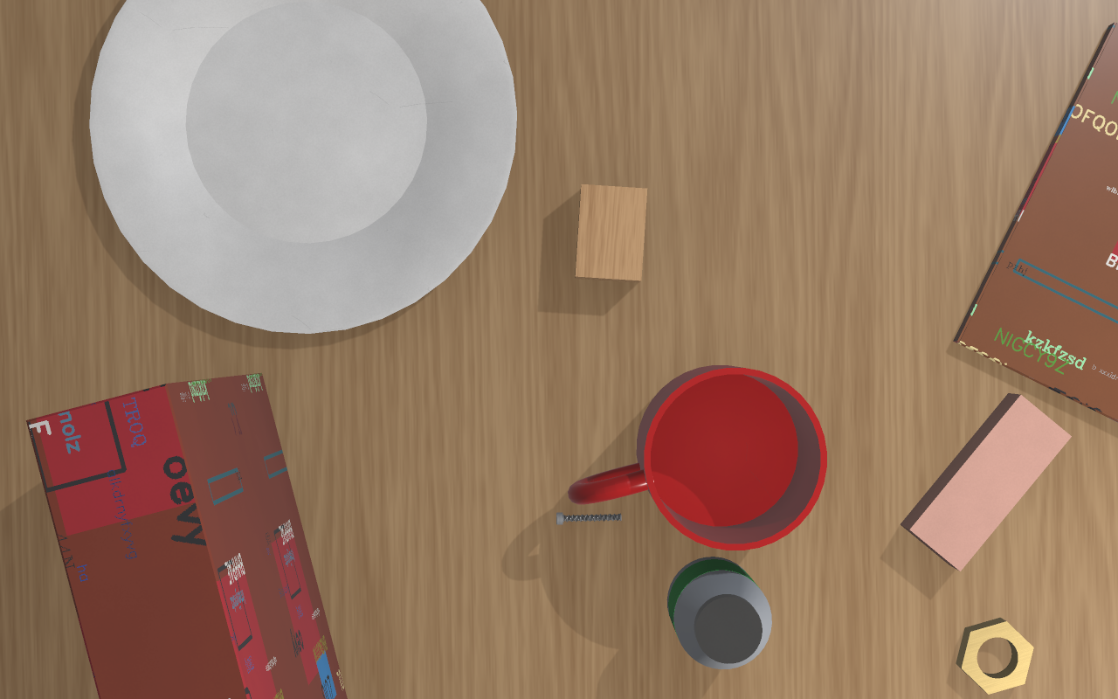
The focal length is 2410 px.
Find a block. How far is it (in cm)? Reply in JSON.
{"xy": [610, 233], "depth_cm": 115.6}
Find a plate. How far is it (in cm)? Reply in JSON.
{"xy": [303, 150], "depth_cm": 119.3}
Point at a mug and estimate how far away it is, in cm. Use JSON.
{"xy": [723, 458], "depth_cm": 119.3}
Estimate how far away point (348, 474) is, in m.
1.197
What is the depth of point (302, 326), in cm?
117.9
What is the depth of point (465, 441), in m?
1.197
